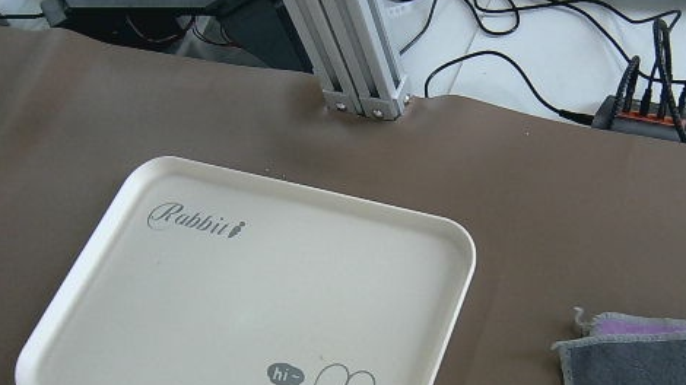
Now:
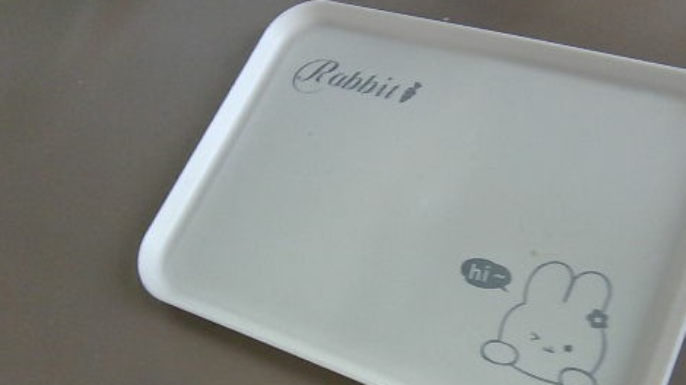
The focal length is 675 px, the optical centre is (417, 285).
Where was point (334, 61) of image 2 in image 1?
[180, 204]
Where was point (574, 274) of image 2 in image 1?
[349, 374]
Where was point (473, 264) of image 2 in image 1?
[276, 368]
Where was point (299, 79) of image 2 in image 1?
[153, 218]
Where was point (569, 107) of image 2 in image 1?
[354, 241]
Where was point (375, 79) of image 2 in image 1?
[211, 219]
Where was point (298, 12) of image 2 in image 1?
[153, 164]
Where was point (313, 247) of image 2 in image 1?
[156, 358]
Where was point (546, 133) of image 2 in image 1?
[336, 262]
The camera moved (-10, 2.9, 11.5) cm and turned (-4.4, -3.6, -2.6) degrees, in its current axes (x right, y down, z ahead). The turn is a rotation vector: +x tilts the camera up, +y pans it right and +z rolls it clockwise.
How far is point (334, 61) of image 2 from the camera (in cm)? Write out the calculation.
Same point in image 1: (180, 204)
Lens distortion: small
Without the rotation = (180, 204) rotated by (4.4, 3.6, 2.6) degrees = (229, 143)
Shift in x = 229 - 334 = -105 px
Pixels from centre = 229 - 417 = -188 px
Depth = (focal length · move right - pixels from centre · move ahead) / shift = (675 · (-10) - (-188) · 11.5) / (-105) = (-6750 - (-2162)) / (-105) = -4588 / (-105) = 43.7 cm
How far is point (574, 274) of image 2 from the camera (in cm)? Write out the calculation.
Same point in image 1: (349, 374)
Lens distortion: small
Without the rotation = (349, 374) rotated by (4.4, 3.6, 2.6) degrees = (389, 319)
Shift in x = 389 - 574 = -185 px
Pixels from centre = 389 - 417 = -28 px
Depth = (focal length · move right - pixels from centre · move ahead) / shift = (675 · (-10) - (-28) · 11.5) / (-185) = (-6750 - (-322)) / (-185) = -6428 / (-185) = 34.7 cm
